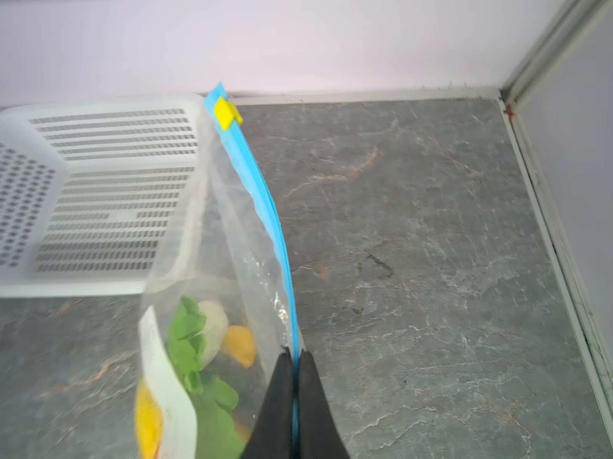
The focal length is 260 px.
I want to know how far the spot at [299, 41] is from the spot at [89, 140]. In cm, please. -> 37.9 centimetres
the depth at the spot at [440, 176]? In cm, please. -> 41.6 centimetres
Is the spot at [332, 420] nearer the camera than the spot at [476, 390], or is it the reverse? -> The spot at [332, 420]
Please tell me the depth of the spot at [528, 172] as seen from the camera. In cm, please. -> 41.5 centimetres
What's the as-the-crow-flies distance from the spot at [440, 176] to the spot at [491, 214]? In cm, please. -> 8.6 centimetres
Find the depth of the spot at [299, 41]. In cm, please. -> 42.0 centimetres
